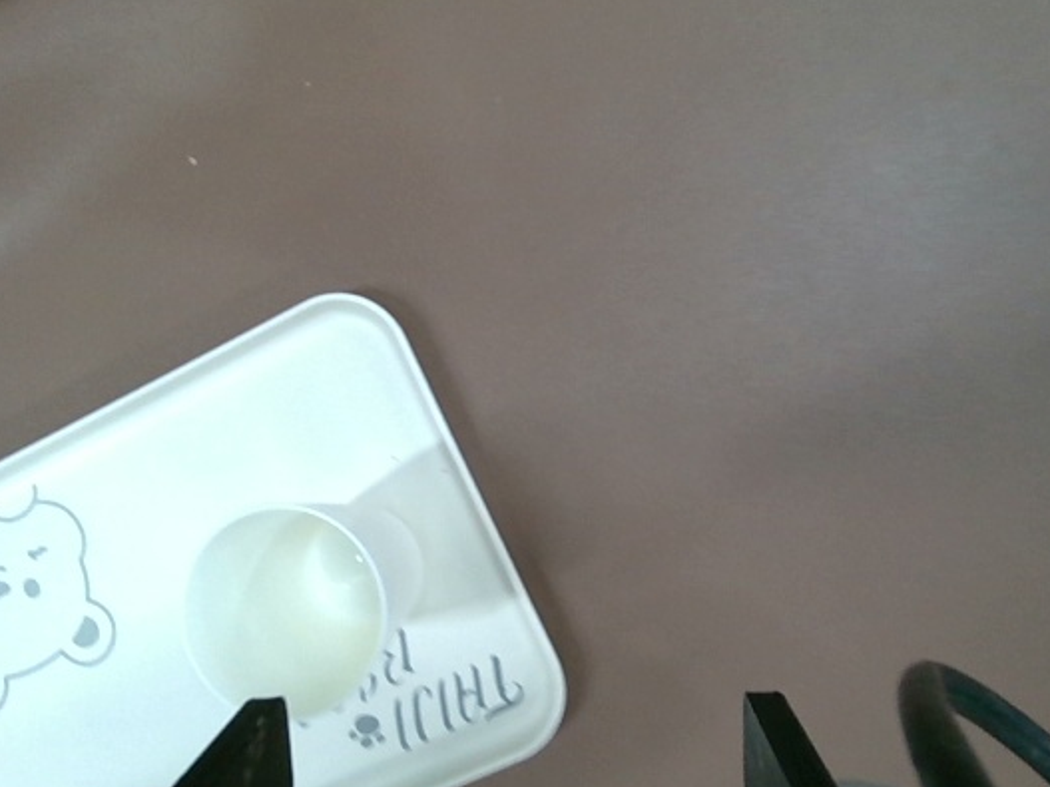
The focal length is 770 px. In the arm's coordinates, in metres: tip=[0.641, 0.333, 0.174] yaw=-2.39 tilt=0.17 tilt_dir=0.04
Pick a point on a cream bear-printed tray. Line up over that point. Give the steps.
Cream bear-printed tray: pixel (68, 702)
Spot straight below the gripper: (590, 557)
Gap right in the picture ≈ -0.253 m
Gap up in the picture ≈ -0.072 m
Picture right, in the arm's axes = (cos(yaw), sin(yaw)) = (cos(-2.39), sin(-2.39)) = (-0.731, -0.683)
Picture up, in the arm's axes = (-sin(yaw), cos(yaw)) = (0.683, -0.731)
Move = gap right * picture right + gap up * picture up = -0.253 * (-0.731, -0.683) + (-0.072) * (0.683, -0.731) = (0.136, 0.225) m
Target = tip + move = (0.641, 0.333) + (0.136, 0.225) = (0.777, 0.558) m
Length of the move = sqrt(0.136^2 + 0.225^2) = 0.263 m
Lined up already (within 0.02 m)? 0.263 >= 0.02, so no
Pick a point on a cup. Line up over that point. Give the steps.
Cup: pixel (297, 592)
Spot straight below the gripper: (590, 557)
Gap right in the picture ≈ -0.127 m
Gap up in the picture ≈ -0.013 m
Picture right, in the arm's axes = (cos(yaw), sin(yaw)) = (cos(-2.39), sin(-2.39)) = (-0.731, -0.683)
Picture up, in the arm's axes = (-sin(yaw), cos(yaw)) = (0.683, -0.731)
Move = gap right * picture right + gap up * picture up = -0.127 * (-0.731, -0.683) + (-0.013) * (0.683, -0.731) = (0.084, 0.096) m
Target = tip + move = (0.641, 0.333) + (0.084, 0.096) = (0.725, 0.429) m
Length of the move = sqrt(0.084^2 + 0.096^2) = 0.128 m
Lined up already (within 0.02 m)? 0.128 >= 0.02, so no
